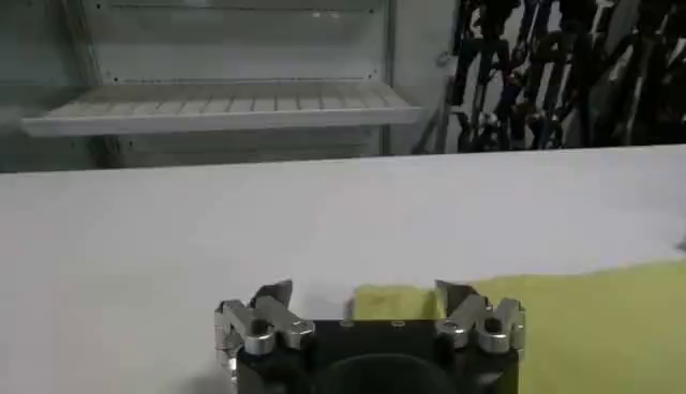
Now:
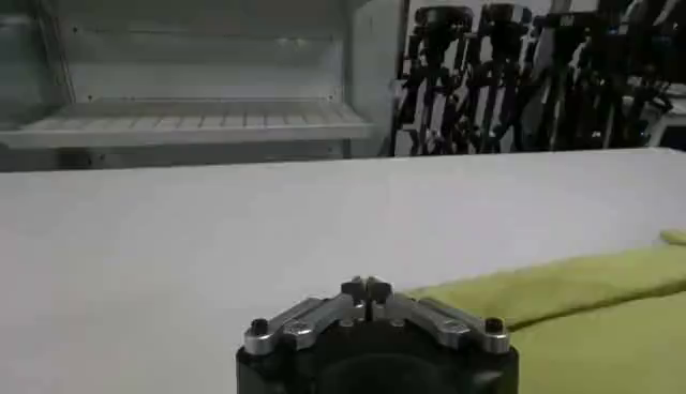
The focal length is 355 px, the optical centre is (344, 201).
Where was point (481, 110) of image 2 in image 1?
[543, 90]
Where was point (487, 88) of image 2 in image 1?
[551, 64]
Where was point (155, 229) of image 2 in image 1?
[155, 258]
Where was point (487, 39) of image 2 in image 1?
[556, 4]
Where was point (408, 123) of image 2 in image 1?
[457, 105]
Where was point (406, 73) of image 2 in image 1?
[460, 46]
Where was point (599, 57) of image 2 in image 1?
out of view
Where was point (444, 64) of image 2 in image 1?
[503, 36]
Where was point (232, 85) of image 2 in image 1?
[262, 64]
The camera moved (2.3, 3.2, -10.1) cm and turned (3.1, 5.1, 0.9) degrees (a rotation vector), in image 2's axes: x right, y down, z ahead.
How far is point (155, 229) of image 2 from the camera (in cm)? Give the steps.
Same point in image 1: (155, 258)
Lens distortion: small
With the camera's turn undone = (155, 258) rotated by (-3.1, -5.1, -0.9) degrees = (111, 285)
Parallax in y = 285 - 229 = 56 px
Pixels from centre = 285 - 201 = 84 px
Depth = (focal length * move down - pixels from centre * move ahead) / parallax = (355 * 3.2 - 84 * (-10.1)) / 56 = (1136 - (-848.4)) / 56 = 1984.4 / 56 = 35.4 cm
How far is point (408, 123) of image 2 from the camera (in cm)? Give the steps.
Same point in image 1: (457, 105)
Lens distortion: small
With the camera's turn undone = (457, 105) rotated by (-3.1, -5.1, -0.9) degrees = (421, 126)
Parallax in x = 421 - 408 = 13 px
Pixels from centre = 421 - 344 = 77 px
Depth = (focal length * move right - pixels from centre * move ahead) / parallax = (355 * 2.3 - 77 * (-10.1)) / 13 = (816.5 - (-777.7)) / 13 = 1594.2 / 13 = 122.6 cm
